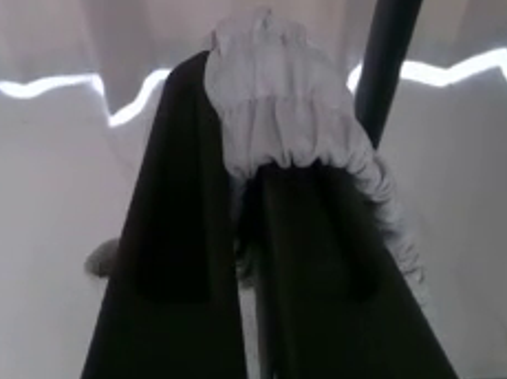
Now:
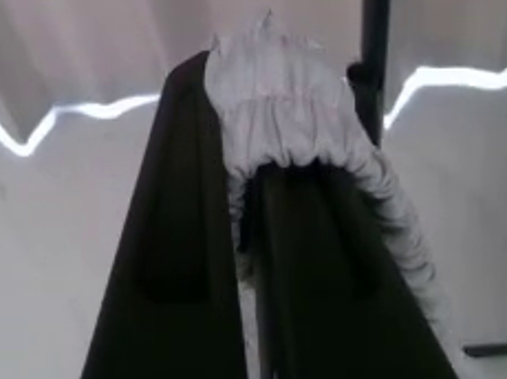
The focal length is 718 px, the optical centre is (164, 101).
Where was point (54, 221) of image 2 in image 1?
out of view
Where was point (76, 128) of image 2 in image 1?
out of view
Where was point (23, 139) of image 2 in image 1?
out of view
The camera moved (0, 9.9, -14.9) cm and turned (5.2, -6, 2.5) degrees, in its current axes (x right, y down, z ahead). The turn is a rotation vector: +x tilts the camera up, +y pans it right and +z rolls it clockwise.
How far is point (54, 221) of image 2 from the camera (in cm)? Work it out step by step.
Match in image 1: out of view, so can't triangulate
Depth by eye ≈ 140.0 cm
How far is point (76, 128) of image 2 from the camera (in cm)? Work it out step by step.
Match in image 1: out of view, so can't triangulate
Depth by eye ≈ 155.8 cm
